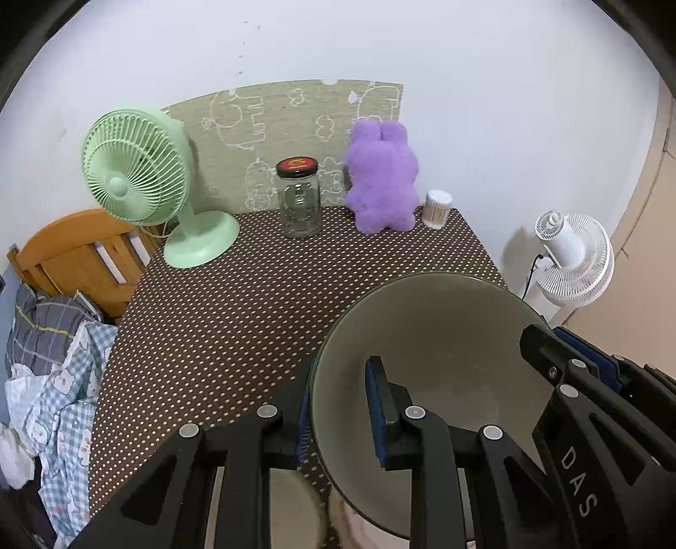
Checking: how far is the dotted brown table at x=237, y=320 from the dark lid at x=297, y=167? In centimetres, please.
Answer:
25
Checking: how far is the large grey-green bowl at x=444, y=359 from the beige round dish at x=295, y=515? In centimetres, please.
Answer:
23
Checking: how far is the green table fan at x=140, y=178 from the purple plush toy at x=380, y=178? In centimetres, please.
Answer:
38
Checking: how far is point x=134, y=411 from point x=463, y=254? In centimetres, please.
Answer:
61
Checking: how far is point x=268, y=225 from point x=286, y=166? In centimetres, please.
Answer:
15
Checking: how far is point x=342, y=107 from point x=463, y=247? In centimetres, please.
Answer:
36
